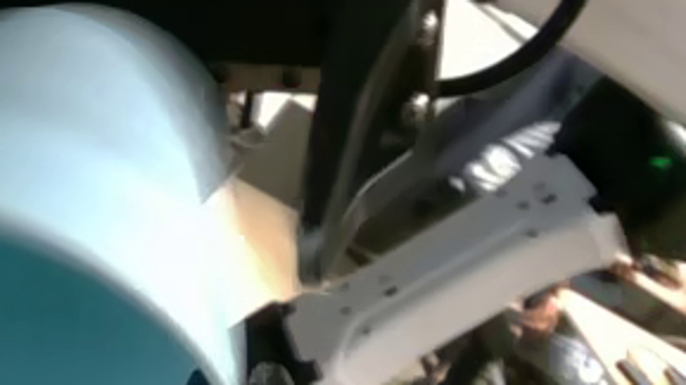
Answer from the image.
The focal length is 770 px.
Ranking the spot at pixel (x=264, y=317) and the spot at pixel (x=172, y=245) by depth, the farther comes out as the spot at pixel (x=264, y=317).
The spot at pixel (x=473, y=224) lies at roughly 18.6 inches from the camera.
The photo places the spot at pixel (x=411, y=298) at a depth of 18.3 inches.
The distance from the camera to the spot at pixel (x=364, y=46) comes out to 5.7 inches.
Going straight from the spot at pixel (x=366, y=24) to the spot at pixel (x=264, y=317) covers 14.4 inches.
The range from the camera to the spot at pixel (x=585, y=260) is 18.3 inches.
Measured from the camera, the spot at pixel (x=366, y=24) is 5.8 inches away.
